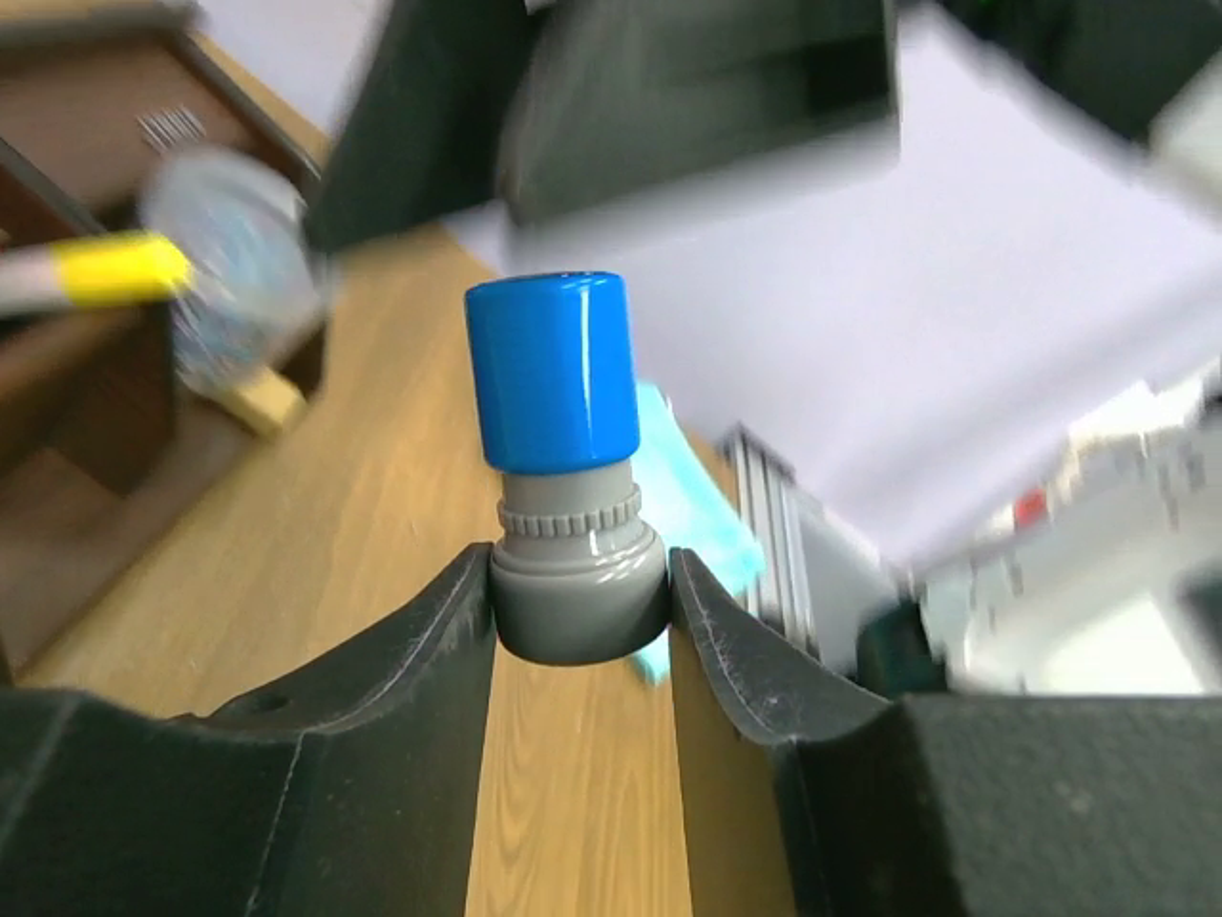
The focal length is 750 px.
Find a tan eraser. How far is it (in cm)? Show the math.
Location: (264, 402)
Endpoints: (241, 421), (285, 378)
Size in pixels = √((285 - 241)² + (421 - 378)²) = 62 px
Actual size ≈ 2.5 cm
Distance from the camera = focal length · actual size / size in pixels = 750 · 2.5 / 62 = 30.2 cm
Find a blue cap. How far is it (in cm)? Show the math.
Location: (548, 335)
Endpoints: (542, 275), (564, 472)
Size in pixels = √((564 - 542)² + (472 - 275)²) = 198 px
Actual size ≈ 3.1 cm
Distance from the camera = focal length · actual size / size in pixels = 750 · 3.1 / 198 = 11.7 cm
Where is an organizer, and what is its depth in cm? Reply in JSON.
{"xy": [107, 449], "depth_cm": 24.5}
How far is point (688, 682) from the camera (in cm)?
11.0
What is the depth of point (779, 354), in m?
0.70
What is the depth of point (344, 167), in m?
0.15
